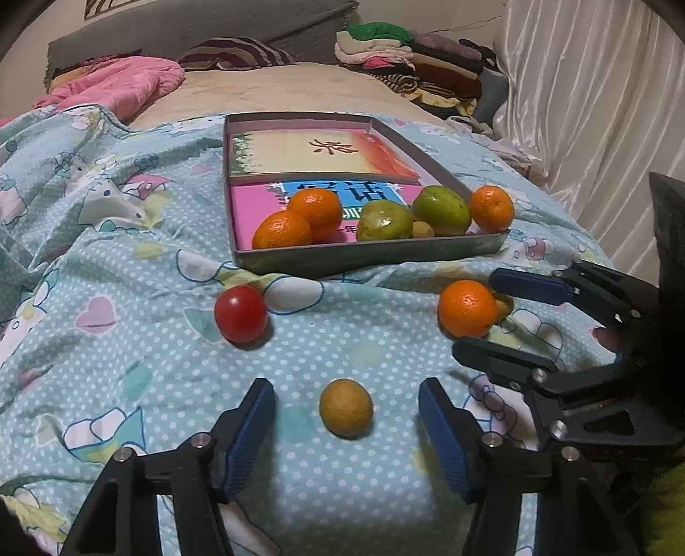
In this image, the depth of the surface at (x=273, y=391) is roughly 11.8 centimeters.
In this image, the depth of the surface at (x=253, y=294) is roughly 14.2 centimeters.
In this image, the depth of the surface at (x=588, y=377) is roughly 8.3 centimeters.
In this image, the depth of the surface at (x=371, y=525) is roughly 8.7 centimeters.
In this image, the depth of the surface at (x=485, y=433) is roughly 7.2 centimeters.
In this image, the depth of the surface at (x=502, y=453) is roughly 6.1 centimeters.
